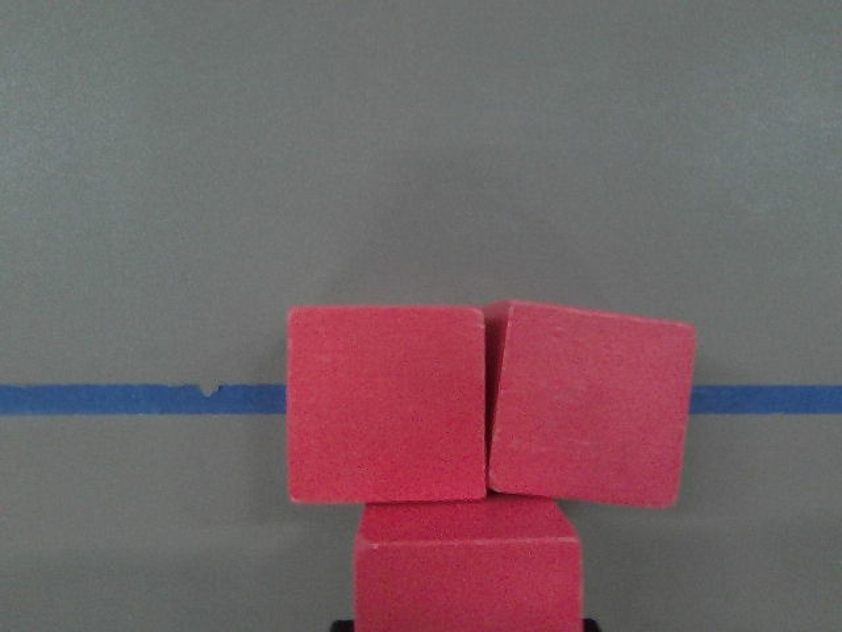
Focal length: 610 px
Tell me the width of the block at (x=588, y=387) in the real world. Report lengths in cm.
approx. 5.4 centimeters
